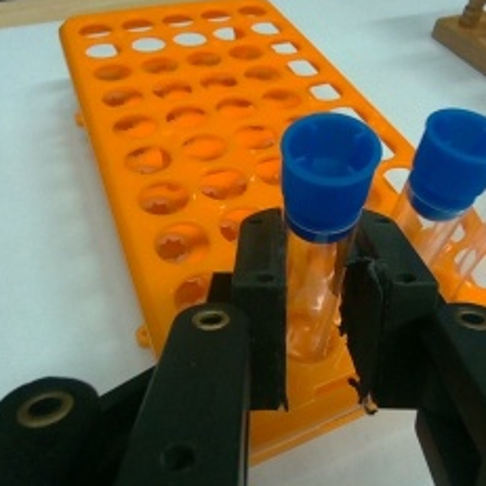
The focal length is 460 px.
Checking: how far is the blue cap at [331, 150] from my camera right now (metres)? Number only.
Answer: 0.070
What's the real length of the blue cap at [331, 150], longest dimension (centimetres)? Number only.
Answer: 2.0
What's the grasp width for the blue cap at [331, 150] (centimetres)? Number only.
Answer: 1.3
